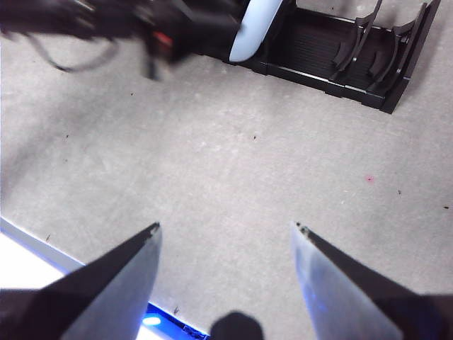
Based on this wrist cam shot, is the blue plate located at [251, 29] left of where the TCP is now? no
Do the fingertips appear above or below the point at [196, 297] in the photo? above
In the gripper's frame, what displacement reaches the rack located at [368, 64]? 7.5 in right / 1.8 in up / 13.9 in forward
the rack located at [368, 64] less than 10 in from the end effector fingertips no
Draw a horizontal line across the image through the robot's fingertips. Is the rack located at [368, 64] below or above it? above
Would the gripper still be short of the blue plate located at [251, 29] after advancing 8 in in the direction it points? yes
